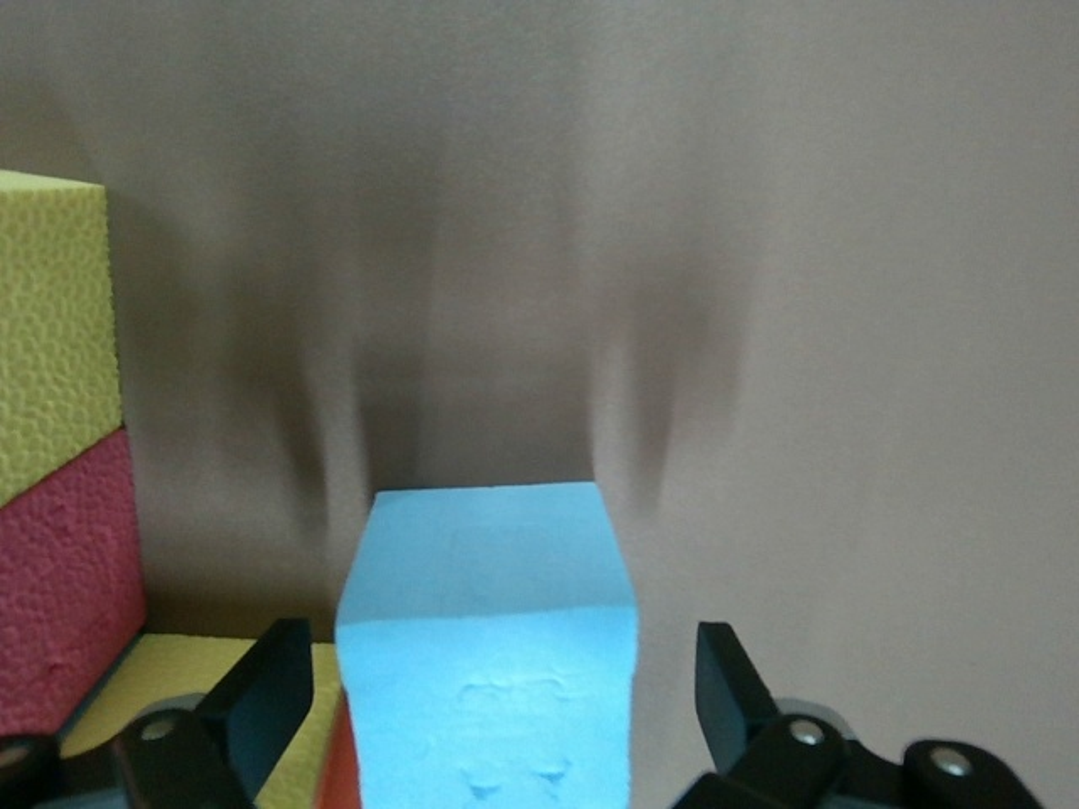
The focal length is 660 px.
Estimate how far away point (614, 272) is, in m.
0.16
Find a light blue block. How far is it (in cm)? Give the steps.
Location: (486, 659)
Edges: (338, 645), (636, 645)
Size in the image = 636 − 338 = 298 px
Real size ≈ 5.6 cm
Distance = focal length × real size ÷ size in the image = 660 × 5.6 ÷ 298 = 12.4 cm
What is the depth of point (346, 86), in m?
0.14
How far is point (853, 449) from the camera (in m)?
0.18
